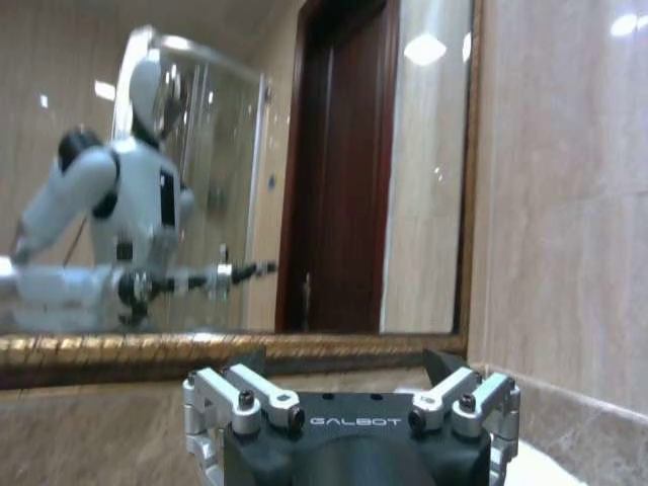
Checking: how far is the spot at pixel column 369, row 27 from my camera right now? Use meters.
approximately 1.475 m
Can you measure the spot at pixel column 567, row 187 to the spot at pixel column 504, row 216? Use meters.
approximately 0.135 m
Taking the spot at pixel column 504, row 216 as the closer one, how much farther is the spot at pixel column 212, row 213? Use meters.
approximately 1.750 m
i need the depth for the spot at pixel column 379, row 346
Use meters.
approximately 0.581 m
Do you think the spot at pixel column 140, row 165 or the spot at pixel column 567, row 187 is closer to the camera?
the spot at pixel column 567, row 187
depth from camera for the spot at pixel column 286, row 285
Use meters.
approximately 1.767 m
